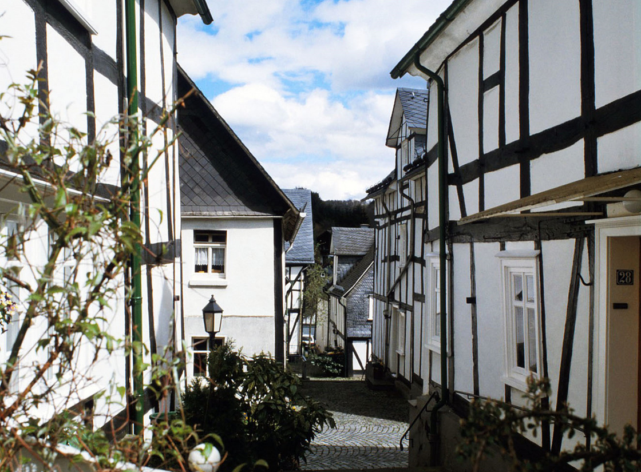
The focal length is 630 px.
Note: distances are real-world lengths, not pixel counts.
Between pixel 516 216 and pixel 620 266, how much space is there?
3.91 feet

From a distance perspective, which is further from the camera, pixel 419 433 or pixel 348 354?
pixel 348 354

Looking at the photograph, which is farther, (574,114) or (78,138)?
(574,114)

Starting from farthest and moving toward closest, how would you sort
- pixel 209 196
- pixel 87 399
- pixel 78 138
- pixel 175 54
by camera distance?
pixel 209 196 > pixel 175 54 > pixel 87 399 > pixel 78 138

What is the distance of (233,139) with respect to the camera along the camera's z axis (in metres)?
12.8

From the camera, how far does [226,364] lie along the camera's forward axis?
7129 mm

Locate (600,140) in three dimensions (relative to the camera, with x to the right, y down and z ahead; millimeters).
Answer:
(2362, -806, 5283)

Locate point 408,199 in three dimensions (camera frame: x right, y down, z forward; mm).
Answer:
(2348, -968, 16635)

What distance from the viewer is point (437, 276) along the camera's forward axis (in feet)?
39.9

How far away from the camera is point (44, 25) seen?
4.83 m

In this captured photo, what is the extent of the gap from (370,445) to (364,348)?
605 inches

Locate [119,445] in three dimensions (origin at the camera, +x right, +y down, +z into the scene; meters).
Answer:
(-0.77, 0.81, 2.40)

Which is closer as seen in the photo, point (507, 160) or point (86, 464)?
point (86, 464)

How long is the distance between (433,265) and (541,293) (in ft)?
19.0

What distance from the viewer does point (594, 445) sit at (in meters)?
2.26

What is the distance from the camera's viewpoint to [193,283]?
13286 mm

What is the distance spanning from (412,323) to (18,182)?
43.7 feet

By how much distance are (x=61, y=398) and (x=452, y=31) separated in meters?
6.80

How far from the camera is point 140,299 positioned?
6.47 metres

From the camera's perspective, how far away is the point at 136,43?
6949mm

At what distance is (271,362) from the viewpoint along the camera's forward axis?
296 inches

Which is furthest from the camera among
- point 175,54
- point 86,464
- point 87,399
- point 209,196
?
point 209,196

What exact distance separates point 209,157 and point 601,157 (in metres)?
9.07
